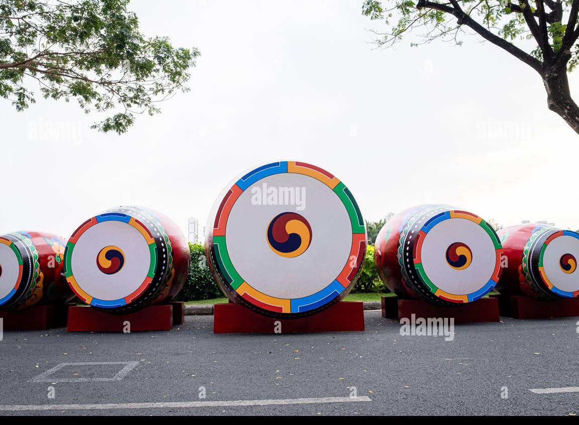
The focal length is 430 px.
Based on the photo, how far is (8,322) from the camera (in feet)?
23.6

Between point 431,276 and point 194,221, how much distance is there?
21661 mm

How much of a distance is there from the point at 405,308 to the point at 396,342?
1.57 m

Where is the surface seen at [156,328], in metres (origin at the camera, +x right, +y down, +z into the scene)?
(-2.14, 1.87, 6.81)

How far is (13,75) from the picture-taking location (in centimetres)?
1038

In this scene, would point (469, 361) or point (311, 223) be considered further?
point (311, 223)

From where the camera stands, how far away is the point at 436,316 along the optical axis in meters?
7.09

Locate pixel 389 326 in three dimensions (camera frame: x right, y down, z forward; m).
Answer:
(1.64, 1.88, 7.09)

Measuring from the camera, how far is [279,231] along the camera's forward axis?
20.5ft

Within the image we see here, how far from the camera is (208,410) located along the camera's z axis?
3168 millimetres

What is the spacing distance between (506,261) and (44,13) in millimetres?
11068

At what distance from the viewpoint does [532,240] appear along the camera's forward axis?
7637 millimetres

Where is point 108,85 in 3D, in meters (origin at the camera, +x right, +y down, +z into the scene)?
(-4.55, -3.19, 10.75)

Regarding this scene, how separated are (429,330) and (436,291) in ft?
1.99

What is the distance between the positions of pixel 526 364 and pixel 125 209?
5.97 m

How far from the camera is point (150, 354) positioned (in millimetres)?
5107

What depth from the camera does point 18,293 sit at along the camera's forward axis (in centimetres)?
680

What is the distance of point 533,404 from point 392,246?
4.24m

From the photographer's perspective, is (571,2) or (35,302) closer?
(35,302)
